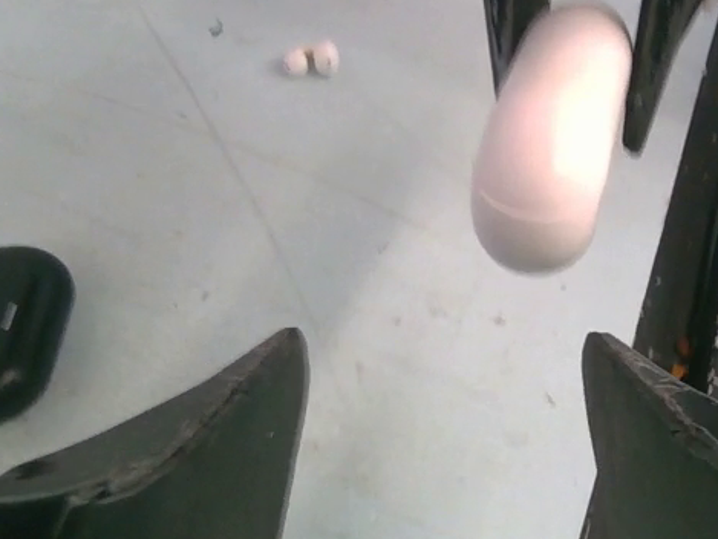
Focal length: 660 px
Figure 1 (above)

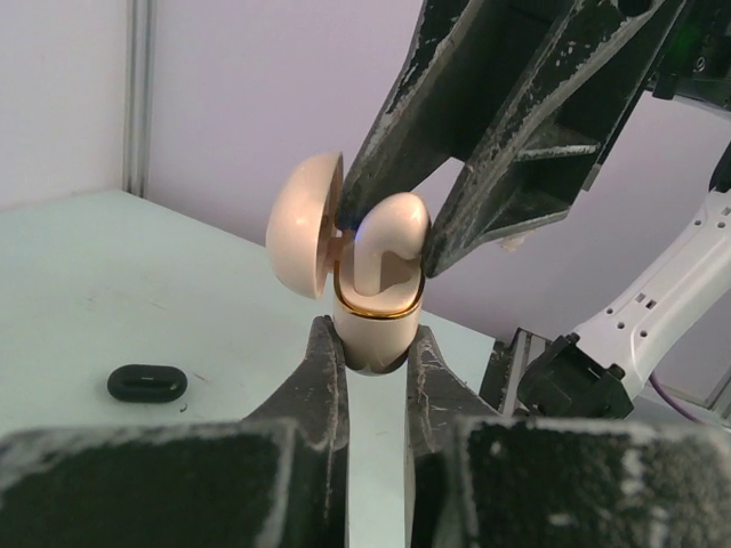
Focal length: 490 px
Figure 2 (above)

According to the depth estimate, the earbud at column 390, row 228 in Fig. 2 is 0.105 meters from the camera.
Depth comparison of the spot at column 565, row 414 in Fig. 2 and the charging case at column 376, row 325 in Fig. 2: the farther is the spot at column 565, row 414 in Fig. 2.
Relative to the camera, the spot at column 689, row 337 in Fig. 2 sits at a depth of 0.667 meters.
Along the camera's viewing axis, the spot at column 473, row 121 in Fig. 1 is 0.334 meters out.
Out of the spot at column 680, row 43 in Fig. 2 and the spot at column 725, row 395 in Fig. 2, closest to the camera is the spot at column 680, row 43 in Fig. 2.
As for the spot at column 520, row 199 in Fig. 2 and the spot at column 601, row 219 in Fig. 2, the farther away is the spot at column 601, row 219 in Fig. 2.
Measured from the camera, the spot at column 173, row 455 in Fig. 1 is 0.087 meters away.
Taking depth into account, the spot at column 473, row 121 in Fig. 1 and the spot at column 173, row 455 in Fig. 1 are 0.279 meters apart.
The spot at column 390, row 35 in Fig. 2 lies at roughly 0.679 meters from the camera.
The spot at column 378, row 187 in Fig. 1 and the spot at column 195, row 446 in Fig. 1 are 0.224 meters apart.
